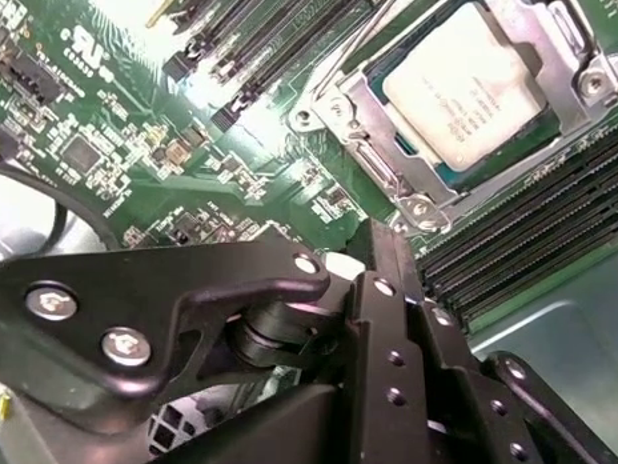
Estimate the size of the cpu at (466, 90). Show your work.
True size ≈ 4.4 cm
Endpoints: (422, 39), (508, 139)
Size in pixels = √((508 − 422)² + (139 − 39)²) = 132 px
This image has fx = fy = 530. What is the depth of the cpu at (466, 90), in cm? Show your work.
Depth = focal length × true size / size in pixels = 530 × 4.4 / 132 = 17.7 cm
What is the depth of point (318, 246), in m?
0.217
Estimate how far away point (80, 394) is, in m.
0.069
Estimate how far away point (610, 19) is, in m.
0.165
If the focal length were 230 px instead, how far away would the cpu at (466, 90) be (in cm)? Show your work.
Depth = focal length × true size / size in pixels = 230 × 4.4 / 132 = 7.7 cm
